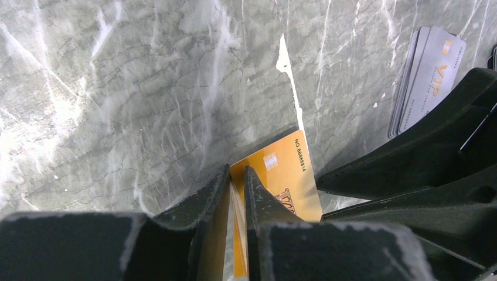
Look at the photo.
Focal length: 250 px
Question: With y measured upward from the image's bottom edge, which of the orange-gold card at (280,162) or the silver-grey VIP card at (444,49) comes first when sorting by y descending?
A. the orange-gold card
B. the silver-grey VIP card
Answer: B.

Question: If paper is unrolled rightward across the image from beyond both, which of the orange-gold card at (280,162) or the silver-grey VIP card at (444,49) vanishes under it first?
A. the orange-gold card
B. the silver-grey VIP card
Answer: A.

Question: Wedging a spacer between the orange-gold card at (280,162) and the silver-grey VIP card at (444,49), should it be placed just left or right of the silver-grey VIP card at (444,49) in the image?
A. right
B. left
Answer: B.

